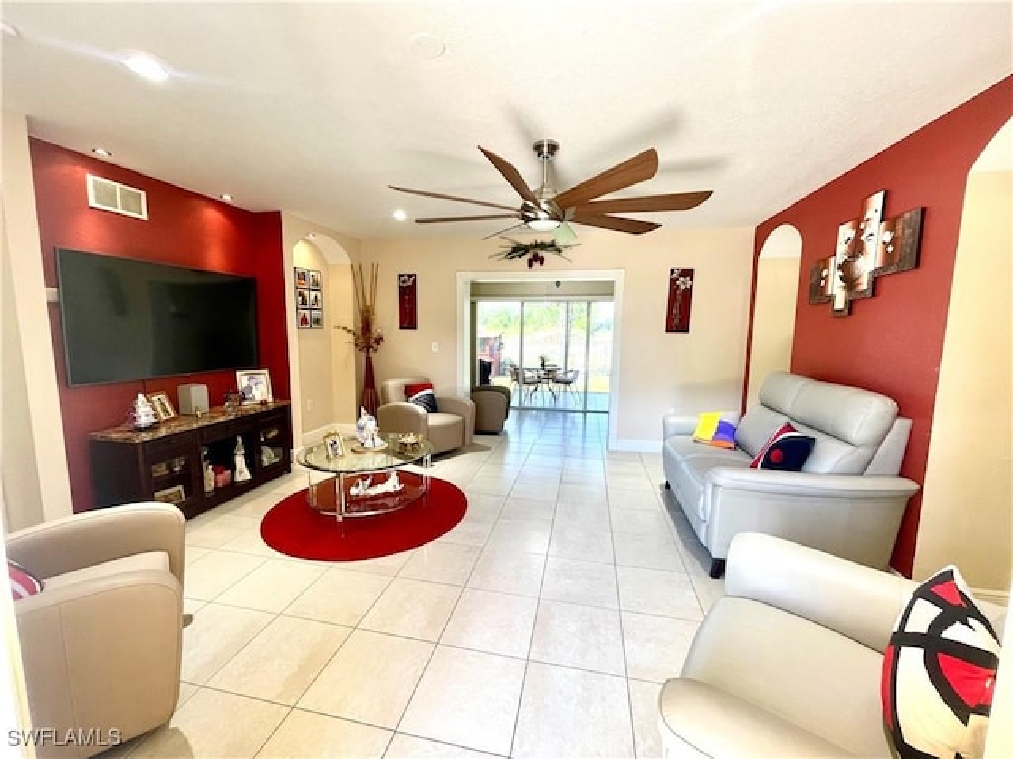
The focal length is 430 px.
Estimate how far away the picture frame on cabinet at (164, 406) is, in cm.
321.7
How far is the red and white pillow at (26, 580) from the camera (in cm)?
129.5
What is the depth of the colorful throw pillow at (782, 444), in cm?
251.4
